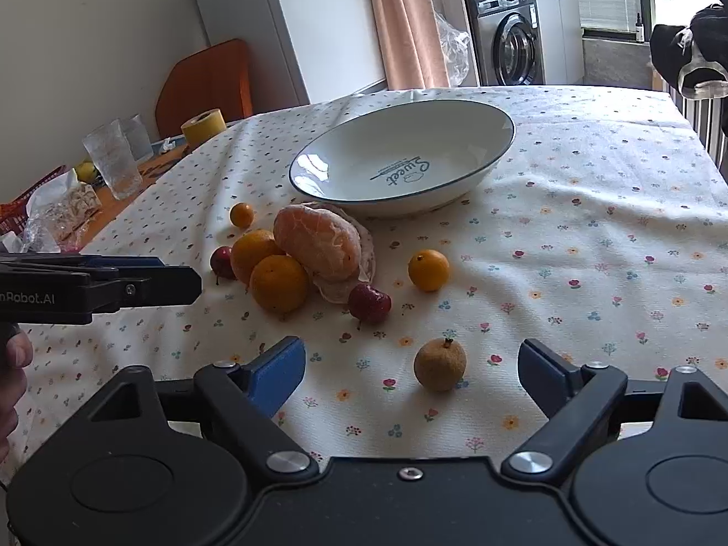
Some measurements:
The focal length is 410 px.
Question: Sliding the yellow tape roll straight sideways out of the frame, which way is the shorter trip, left or right?
A: right B: left
Answer: B

Question: Ranking the objects by how close they appear to the image's bottom edge, closest first, does the yellow tape roll rank above the brown fruit @ 440,363?
A: no B: yes
Answer: A

Question: Someone meant to say 'the left one' of the yellow tape roll and the brown fruit @ 440,363, as the camera sees them, but said 'the right one' by mistake. Which did they intend, the yellow tape roll or the brown fruit @ 440,363?
A: the brown fruit B: the yellow tape roll
Answer: B

